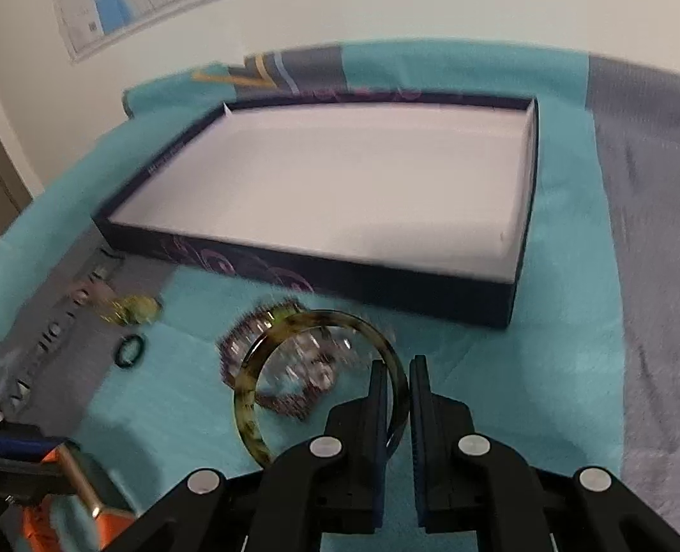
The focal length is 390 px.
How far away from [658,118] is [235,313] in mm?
393

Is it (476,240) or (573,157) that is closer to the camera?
(476,240)

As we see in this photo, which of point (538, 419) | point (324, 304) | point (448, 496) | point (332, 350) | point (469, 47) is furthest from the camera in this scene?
point (469, 47)

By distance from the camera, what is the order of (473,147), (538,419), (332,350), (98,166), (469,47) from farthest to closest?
(98,166), (469,47), (473,147), (332,350), (538,419)

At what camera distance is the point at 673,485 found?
8.8cm

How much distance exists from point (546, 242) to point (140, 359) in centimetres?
23.1

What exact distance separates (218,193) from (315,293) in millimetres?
145

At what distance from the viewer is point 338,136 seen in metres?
0.305

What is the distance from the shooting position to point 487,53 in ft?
1.023

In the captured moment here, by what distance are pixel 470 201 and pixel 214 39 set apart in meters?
0.438

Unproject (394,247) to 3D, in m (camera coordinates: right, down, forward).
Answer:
(0.029, -0.015, 0.207)

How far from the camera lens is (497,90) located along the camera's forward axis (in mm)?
325

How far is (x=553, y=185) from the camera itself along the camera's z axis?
0.213 m

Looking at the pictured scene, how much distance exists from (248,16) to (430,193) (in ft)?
1.197

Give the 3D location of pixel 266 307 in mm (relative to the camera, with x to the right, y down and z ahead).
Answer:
(-38, 16, 197)

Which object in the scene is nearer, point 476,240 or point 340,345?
point 340,345

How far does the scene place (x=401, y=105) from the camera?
0.291m

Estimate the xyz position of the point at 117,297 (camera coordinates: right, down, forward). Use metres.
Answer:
(-0.155, 0.014, 0.240)

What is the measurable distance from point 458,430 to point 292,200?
0.203m

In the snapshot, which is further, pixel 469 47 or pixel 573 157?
pixel 469 47

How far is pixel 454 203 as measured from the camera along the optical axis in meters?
0.220

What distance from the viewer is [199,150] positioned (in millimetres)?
345

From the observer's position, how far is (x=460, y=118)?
0.897 ft
